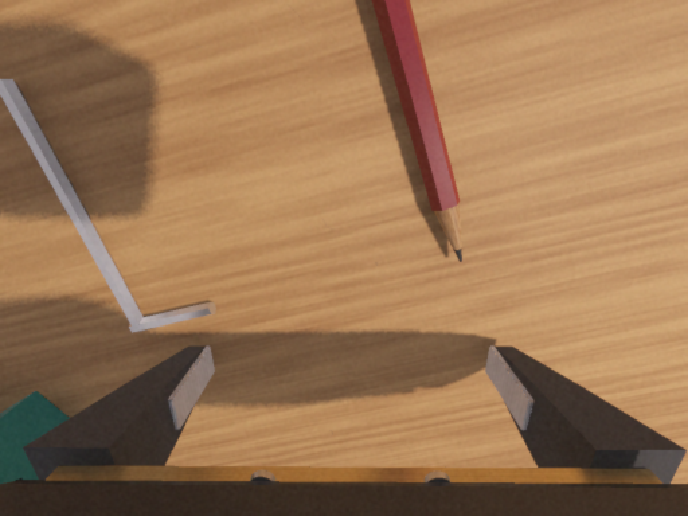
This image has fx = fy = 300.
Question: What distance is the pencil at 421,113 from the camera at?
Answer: About 7.8 cm.

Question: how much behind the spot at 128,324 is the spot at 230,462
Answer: About 2.4 cm.

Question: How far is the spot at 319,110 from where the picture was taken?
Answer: About 8.5 cm.

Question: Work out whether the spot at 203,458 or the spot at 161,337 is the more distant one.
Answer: The spot at 203,458.

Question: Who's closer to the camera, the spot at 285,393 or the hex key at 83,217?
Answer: The hex key at 83,217.

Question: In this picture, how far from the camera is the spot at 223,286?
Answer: About 10.3 cm.

